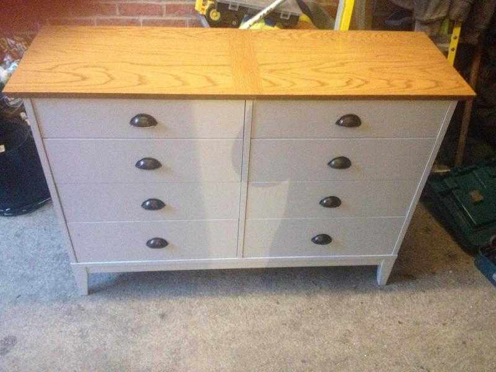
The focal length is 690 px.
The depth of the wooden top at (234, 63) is 234 cm.
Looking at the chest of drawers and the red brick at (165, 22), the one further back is the red brick.
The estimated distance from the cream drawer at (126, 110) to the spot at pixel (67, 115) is 19 cm.
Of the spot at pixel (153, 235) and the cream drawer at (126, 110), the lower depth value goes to the cream drawer at (126, 110).
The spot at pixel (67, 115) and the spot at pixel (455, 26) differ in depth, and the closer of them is the spot at pixel (67, 115).
